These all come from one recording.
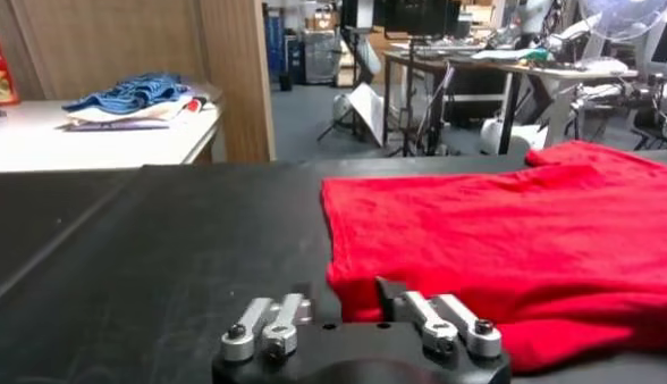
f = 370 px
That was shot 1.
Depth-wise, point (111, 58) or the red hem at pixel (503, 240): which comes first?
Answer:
That's the red hem at pixel (503, 240).
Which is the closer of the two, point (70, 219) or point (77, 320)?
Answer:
The nearer one is point (77, 320).
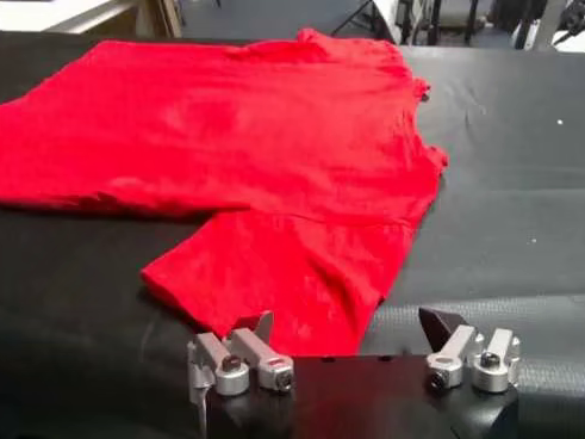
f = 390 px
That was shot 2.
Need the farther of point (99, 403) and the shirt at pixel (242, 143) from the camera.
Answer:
The more distant is the shirt at pixel (242, 143).
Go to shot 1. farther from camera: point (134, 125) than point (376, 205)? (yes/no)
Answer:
Yes.
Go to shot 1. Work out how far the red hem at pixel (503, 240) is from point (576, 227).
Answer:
Looks like 0.091 meters.
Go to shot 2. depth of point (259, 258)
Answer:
0.274 meters or so.
